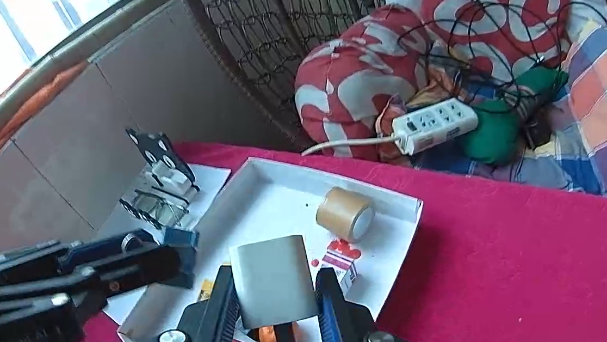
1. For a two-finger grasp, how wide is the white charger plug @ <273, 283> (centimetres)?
2.4 cm
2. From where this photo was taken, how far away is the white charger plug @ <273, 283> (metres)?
0.102 m
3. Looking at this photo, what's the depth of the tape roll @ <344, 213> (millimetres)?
352 mm
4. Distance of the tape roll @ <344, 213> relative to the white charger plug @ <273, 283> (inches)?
10.3 in
